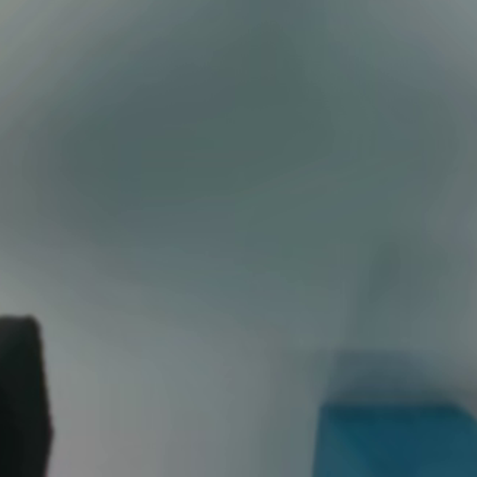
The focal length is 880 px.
Q1. To aim at the blue cube at pixel [410, 441], where should the TCP go, across and up or down? Round it. Say it as you would aloud.
A1. right: four centimetres, then down: seven centimetres

Q2. what's the forward distance to the blue cube at pixel [410, 441] from the fingertips along the gripper's axis
Round it. Say it as you would aloud.
A2. six centimetres

